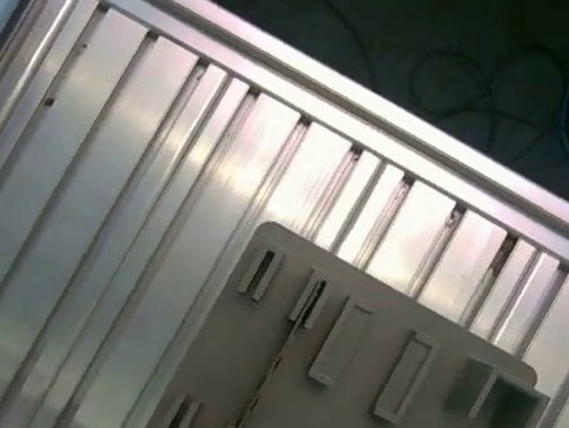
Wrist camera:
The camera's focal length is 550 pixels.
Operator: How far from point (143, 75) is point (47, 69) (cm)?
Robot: 6.6 cm
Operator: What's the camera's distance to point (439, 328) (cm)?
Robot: 35.2 cm
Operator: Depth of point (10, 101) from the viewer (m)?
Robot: 0.368 m
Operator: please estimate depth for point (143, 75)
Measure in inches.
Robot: 14.7 in
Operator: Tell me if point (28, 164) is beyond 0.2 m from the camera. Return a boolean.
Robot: true
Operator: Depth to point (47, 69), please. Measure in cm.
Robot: 37.2 cm
